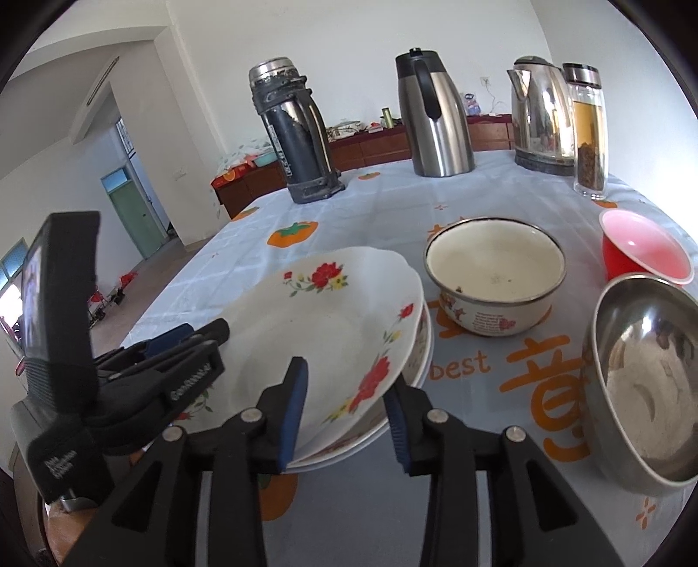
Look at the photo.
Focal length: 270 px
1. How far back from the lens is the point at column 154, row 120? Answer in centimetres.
~233.3 cm
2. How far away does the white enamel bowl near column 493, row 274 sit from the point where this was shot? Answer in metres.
~0.207 m
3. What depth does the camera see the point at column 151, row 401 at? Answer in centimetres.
~8.1 cm
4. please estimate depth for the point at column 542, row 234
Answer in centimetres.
~15.7 cm
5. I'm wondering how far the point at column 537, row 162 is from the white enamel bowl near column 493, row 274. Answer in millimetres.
~381 mm
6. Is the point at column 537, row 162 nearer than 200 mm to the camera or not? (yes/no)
no
